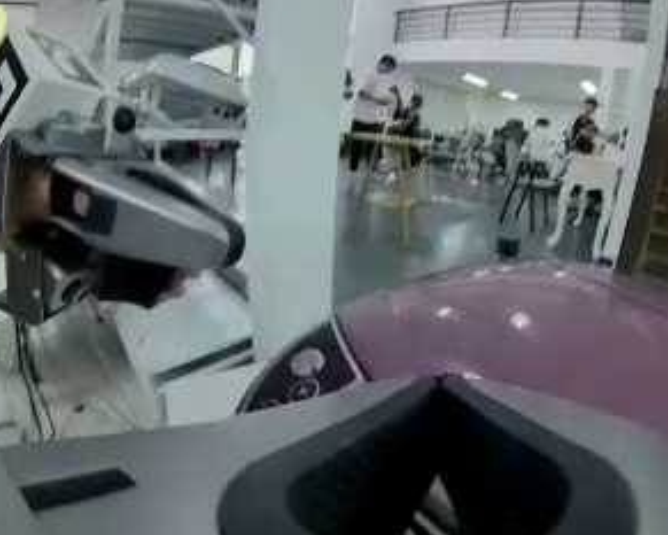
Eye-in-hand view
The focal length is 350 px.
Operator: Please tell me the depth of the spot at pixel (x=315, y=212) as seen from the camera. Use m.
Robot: Around 1.284 m.
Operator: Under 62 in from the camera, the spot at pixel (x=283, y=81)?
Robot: yes
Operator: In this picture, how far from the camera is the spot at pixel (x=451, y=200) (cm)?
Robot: 368.0 cm, roughly.
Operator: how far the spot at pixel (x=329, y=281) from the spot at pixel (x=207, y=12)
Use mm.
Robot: ~1088 mm
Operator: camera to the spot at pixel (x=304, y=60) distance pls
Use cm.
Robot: The spot at pixel (x=304, y=60) sits about 102.4 cm away.
